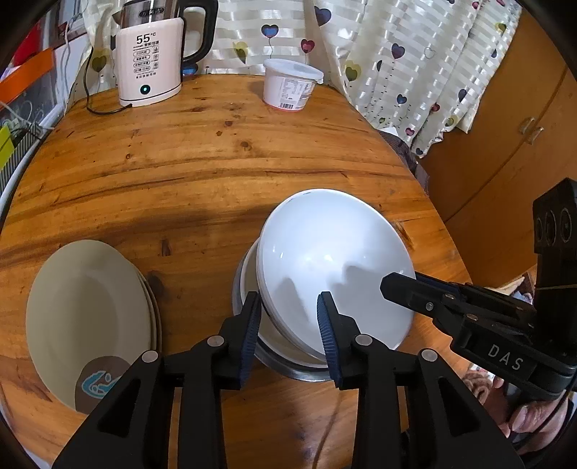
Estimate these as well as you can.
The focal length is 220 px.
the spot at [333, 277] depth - 0.169 m
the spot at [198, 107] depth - 0.328 m
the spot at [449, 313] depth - 0.088 m
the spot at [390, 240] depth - 0.155 m
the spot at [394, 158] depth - 0.396 m
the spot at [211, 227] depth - 0.217 m
